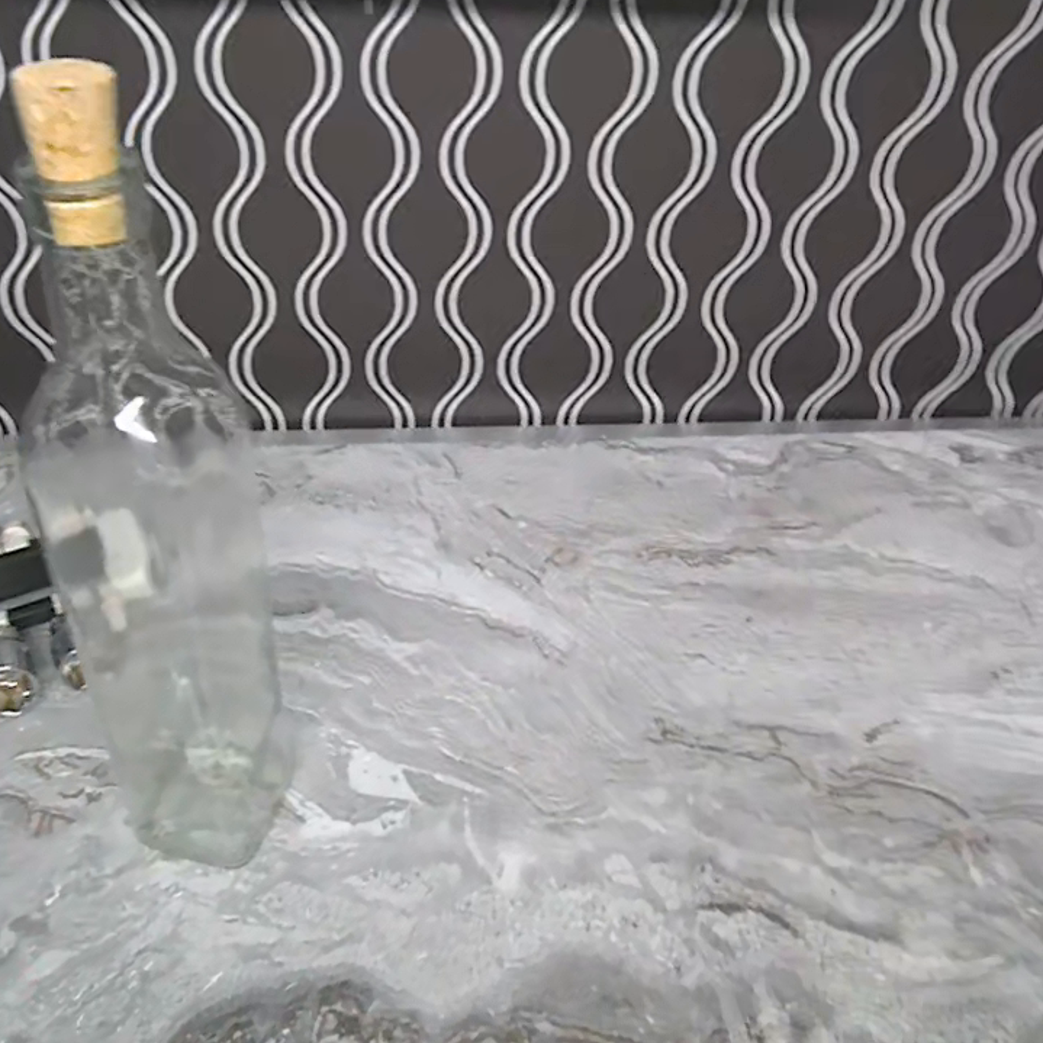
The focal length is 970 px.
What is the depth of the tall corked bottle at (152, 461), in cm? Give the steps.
True size: about 6.0 cm
Edges: (27, 481), (245, 447)
Apparent size = sqrt((245 - 27)^2 + (481 - 447)^2) = 221 px
Distance from the camera = focal length * true size / apparent size = 970 * 6.0 / 221 = 26.3 cm
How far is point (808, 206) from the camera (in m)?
0.57
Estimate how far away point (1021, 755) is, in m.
0.45
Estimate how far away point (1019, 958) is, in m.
0.39
